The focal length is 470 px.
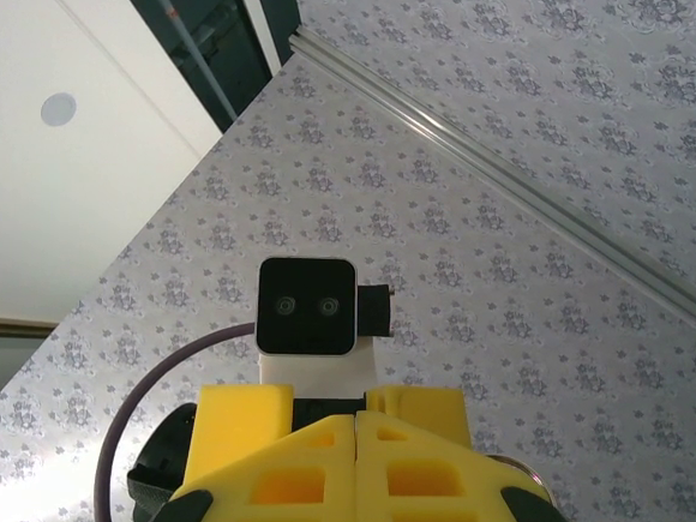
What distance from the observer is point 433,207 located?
2.507 ft

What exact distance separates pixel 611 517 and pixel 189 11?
2.636 meters

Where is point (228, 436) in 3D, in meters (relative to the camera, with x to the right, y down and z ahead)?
(-0.027, 0.040, 0.107)

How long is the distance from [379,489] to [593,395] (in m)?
0.741

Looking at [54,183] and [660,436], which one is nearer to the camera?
[660,436]

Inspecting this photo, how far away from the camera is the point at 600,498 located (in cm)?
66.1

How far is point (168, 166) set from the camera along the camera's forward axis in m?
2.604

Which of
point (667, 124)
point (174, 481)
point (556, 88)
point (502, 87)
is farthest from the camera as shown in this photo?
point (502, 87)

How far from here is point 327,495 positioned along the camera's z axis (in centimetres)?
6.3

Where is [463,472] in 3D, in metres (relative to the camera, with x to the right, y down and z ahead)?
(0.017, 0.031, 0.068)

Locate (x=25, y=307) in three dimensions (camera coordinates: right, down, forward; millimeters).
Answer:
(-1619, 236, 2338)

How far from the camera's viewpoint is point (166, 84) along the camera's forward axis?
2.232 meters

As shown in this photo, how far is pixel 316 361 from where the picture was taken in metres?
0.188

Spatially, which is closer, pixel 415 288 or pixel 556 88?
pixel 556 88

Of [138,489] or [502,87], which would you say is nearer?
[138,489]

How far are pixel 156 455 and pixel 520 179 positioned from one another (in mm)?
664

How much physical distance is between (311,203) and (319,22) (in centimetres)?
29.6

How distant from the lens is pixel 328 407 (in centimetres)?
17.8

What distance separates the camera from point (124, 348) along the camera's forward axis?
2.434ft

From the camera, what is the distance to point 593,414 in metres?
0.684

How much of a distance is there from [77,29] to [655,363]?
2020mm

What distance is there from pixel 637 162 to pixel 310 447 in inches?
23.91

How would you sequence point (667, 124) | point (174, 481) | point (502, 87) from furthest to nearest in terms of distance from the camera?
1. point (502, 87)
2. point (667, 124)
3. point (174, 481)
